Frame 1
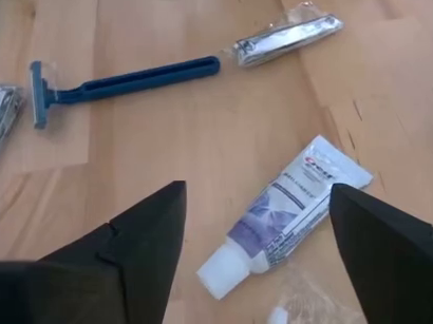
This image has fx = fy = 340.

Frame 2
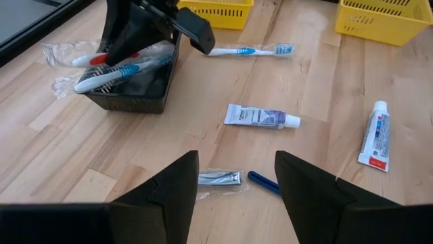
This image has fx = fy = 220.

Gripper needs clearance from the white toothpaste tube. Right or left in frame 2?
Left
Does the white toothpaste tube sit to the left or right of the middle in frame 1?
Right
